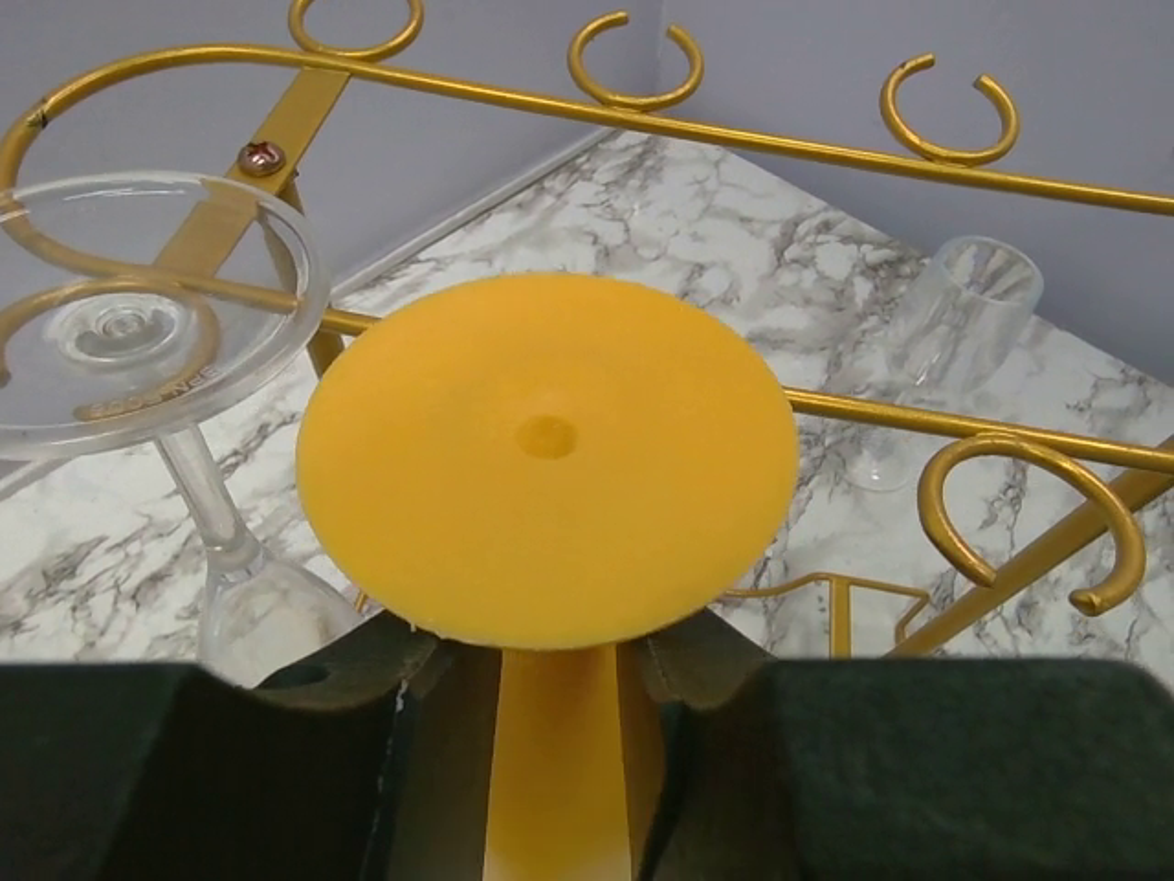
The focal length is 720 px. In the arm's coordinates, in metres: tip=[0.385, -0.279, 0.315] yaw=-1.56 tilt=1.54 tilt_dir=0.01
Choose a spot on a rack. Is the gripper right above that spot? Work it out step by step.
Rack: pixel (266, 164)
Spot straight below the gripper: (560, 540)
Gap right in the picture ≈ -0.065 m
Gap up in the picture ≈ 0.063 m
Picture right, in the arm's axes = (cos(yaw), sin(yaw)) = (cos(-1.56), sin(-1.56)) = (0.011, -1.000)
Picture up, in the arm's axes = (-sin(yaw), cos(yaw)) = (1.000, 0.011)
Move = gap right · picture right + gap up · picture up = -0.065 · (0.011, -1.000) + 0.063 · (1.000, 0.011) = (0.062, 0.066) m
Target = tip + move = (0.385, -0.279) + (0.062, 0.066) = (0.447, -0.213) m
Length of the move = √(0.062² + 0.066²) = 0.091 m
Lined up (within 0.02 m)? 0.091 ≥ 0.02, so no
